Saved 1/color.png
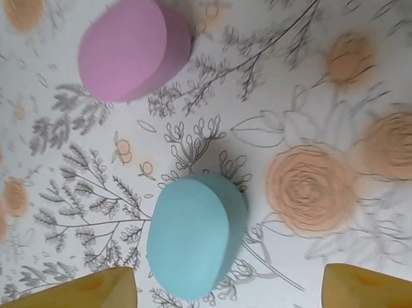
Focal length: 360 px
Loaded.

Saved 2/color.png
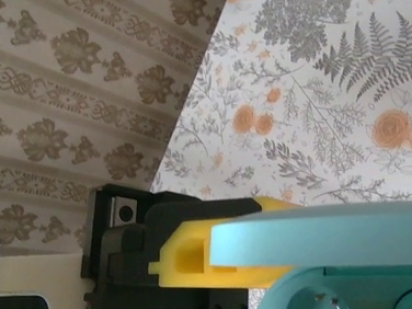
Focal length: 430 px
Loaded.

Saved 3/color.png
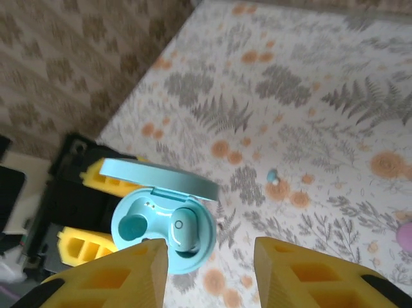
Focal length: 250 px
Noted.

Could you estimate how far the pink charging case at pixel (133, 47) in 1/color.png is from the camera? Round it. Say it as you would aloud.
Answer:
Sixteen centimetres.
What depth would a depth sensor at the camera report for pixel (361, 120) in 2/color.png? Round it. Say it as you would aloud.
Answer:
Forty-four centimetres.
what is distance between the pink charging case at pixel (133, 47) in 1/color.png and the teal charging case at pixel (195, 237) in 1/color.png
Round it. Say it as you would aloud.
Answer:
Nine centimetres.
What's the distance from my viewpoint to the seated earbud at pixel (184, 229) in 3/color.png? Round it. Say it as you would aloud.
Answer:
Twelve centimetres.
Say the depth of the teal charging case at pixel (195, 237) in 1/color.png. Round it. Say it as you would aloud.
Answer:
Sixteen centimetres.
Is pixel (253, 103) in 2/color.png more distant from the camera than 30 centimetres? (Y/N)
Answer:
Y.
